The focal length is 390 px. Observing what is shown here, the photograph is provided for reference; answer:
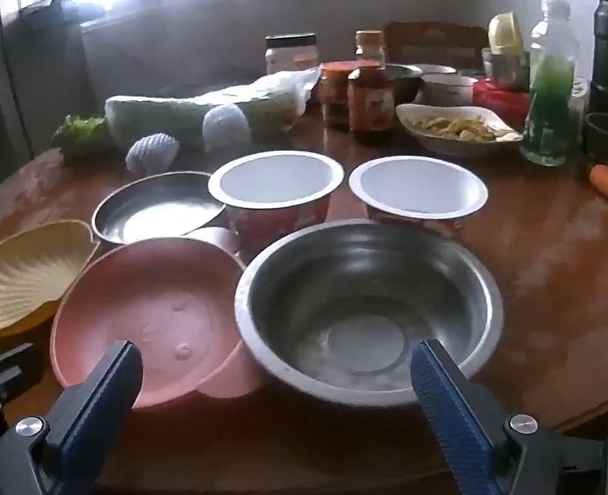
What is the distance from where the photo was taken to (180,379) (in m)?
0.209

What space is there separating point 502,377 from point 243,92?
0.476 metres

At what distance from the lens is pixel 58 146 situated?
52.4cm

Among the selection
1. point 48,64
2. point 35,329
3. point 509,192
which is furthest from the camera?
point 48,64

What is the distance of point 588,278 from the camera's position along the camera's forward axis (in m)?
0.262

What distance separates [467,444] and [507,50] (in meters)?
0.563

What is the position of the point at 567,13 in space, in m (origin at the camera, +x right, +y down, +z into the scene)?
(0.332, -0.282, 0.333)

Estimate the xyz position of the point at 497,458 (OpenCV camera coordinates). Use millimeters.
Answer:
(40, 43, 65)

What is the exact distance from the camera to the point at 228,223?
34.4 cm

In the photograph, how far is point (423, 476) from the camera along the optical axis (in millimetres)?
159

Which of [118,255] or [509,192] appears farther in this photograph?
[509,192]

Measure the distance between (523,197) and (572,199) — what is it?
7.0cm

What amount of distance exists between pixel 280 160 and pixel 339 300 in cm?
15.7

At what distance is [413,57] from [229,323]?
1.305 metres

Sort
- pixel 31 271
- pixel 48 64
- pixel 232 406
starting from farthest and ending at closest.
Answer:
pixel 48 64 > pixel 31 271 > pixel 232 406

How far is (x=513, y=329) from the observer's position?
23.1 centimetres

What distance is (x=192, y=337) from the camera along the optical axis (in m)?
0.237

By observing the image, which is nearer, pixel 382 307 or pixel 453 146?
pixel 382 307

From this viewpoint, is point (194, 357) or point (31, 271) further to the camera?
point (31, 271)

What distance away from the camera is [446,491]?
15.9 cm

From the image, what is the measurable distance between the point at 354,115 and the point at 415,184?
203mm

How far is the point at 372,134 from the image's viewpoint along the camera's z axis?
0.500 meters

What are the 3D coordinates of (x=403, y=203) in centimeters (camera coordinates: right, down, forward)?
(9.1, -3.9, 34.4)
